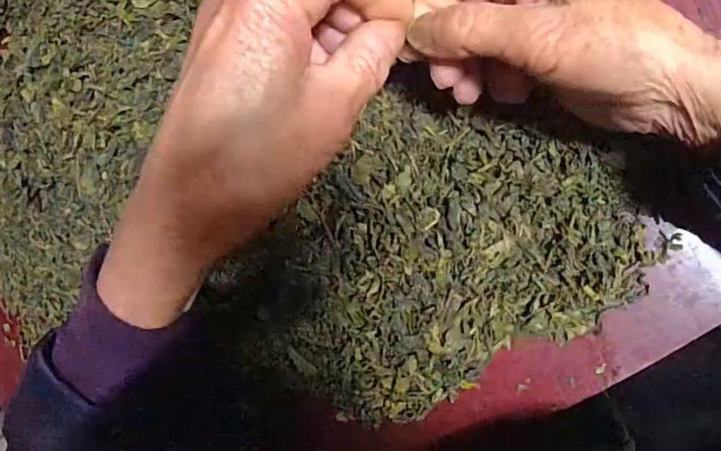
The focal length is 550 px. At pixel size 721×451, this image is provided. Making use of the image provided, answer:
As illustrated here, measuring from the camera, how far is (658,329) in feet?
0.81

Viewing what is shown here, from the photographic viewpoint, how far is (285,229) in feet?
0.87

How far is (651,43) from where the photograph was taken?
157mm

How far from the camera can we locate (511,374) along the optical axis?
0.27 m

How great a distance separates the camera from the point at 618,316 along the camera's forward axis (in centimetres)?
25.3

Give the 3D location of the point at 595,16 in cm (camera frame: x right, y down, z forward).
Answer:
(7.6, -7.1, 16.3)

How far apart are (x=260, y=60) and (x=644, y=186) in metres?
0.20

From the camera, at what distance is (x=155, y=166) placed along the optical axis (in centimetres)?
16.0

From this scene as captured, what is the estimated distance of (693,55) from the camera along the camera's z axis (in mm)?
157

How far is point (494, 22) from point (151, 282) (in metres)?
0.14

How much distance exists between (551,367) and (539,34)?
0.17 metres

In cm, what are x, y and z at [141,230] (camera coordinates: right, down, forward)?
(-6.8, 0.1, 16.2)

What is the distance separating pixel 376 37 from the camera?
195 millimetres

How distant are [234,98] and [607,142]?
7.20 inches

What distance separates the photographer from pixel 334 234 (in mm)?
264

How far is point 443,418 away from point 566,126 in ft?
0.53

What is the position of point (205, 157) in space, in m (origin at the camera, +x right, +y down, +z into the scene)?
(-0.046, -0.020, 0.157)
